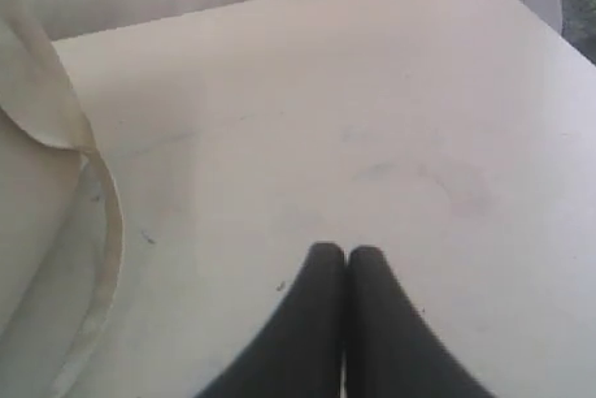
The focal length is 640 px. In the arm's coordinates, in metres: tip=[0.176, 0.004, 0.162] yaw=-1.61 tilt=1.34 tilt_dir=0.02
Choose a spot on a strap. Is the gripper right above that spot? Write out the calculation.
Strap: pixel (111, 229)
Going straight down, the gripper lands: below the image
Gap right in the image ~ -0.188 m
Gap up in the image ~ 0.226 m
Image right, in the arm's axes = (cos(yaw), sin(yaw)) = (cos(-1.61), sin(-1.61)) = (-0.039, -0.999)
Image up, in the arm's axes = (-sin(yaw), cos(yaw)) = (0.999, -0.039)
Move = gap right * image right + gap up * image up = -0.188 * (-0.039, -0.999) + 0.226 * (0.999, -0.039) = (0.233, 0.179) m
Goal = tip + move = (0.176, 0.004) + (0.233, 0.179) = (0.409, 0.183) m
Distance to move = sqrt(0.233**2 + 0.179**2) = 0.294 m
Lined up (within 0.02 m)? 0.294 >= 0.02, so no
